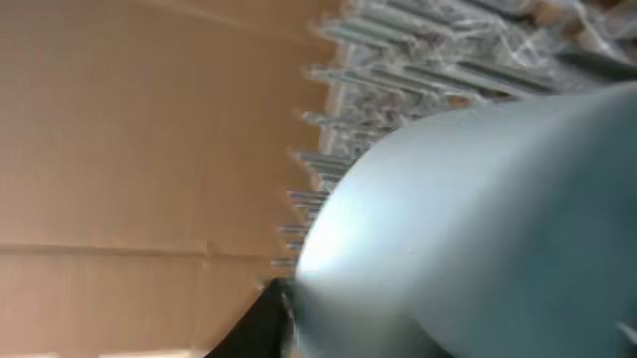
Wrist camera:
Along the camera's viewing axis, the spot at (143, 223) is 51.4 centimeters out.
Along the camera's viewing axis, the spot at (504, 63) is 22.3 centimeters out.
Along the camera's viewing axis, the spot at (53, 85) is 43.0 centimeters out.
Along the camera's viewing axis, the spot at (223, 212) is 54.9 centimeters out.
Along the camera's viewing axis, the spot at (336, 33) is 37.8 centimeters out.
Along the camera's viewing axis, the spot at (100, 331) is 53.7 centimeters out.
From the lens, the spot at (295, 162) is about 56.0 centimeters away.
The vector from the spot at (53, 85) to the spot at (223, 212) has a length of 29.2 centimeters.
